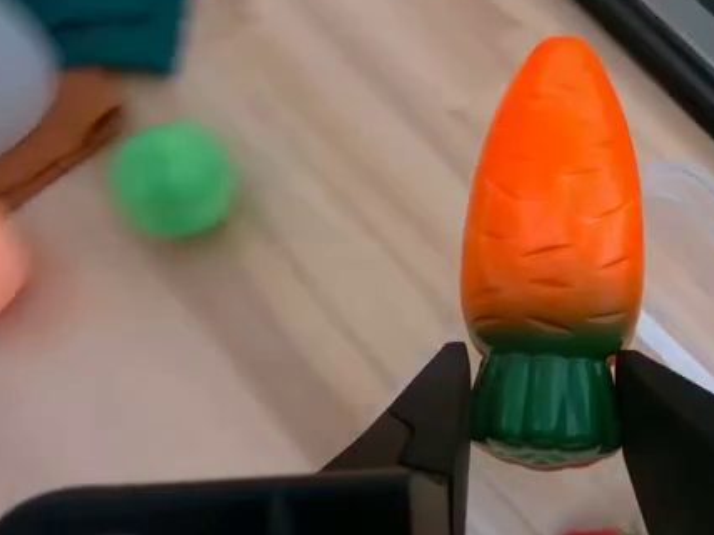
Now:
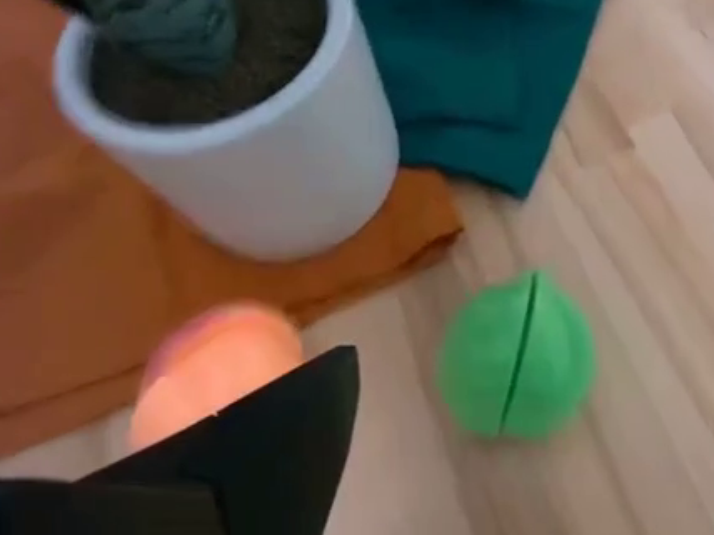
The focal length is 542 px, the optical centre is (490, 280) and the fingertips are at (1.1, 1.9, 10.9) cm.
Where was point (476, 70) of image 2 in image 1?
out of view
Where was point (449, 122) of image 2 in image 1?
[90, 21]
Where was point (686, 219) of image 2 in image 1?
[303, 65]
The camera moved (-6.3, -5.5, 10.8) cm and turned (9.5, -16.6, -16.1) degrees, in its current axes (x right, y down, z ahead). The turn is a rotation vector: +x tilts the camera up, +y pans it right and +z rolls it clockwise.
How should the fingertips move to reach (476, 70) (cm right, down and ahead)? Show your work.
Same point in image 1: out of view, so can't triangulate
Estimated depth ≈ 24.6 cm
Right of the camera = (x − centre x) × depth / focal length = (476 − 490) × 24.6 / 542 = -0.6 cm
Down from the camera = (y − centre y) × depth / focal length = (70 − 280) × 24.6 / 542 = -9.5 cm
From the fingertips = (right, down, depth) − fingertips = (-0.6, -9.5, 24.6) − (1.1, 1.9, 10.9) = (-1.7, -11.4, 13.7) cm
Between the fingers? no
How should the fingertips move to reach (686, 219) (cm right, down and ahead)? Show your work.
Same point in image 1: (303, 65)
Lens distortion: small
Corrected for the turn = (303, 65) rotated by (-9.5, 16.6, 16.1) degrees = (518, 151)
Shift in x = 518 − 686 = -168 px
Pixels from centre = 518 − 490 = 28 px
Depth = (focal length × move right − pixels from centre × move ahead) / shift = (542 × (-6.3) − 28 × 10.8) / (-168) = (-3414.6 − 302.4) / (-168) = -3717 / (-168) = 22.1 cm
Right of the camera = (x − centre x) × depth / focal length = (686 − 490) × 22.1 / 542 = 8.0 cm
Down from the camera = (y − centre y) × depth / focal length = (219 − 280) × 22.1 / 542 = -2.5 cm
From the fingertips = (right, down, depth) − fingertips = (8.0, -2.5, 22.1) − (1.1, 1.9, 10.9) = (6.9, -4.4, 11.2) cm
Between the fingers? no
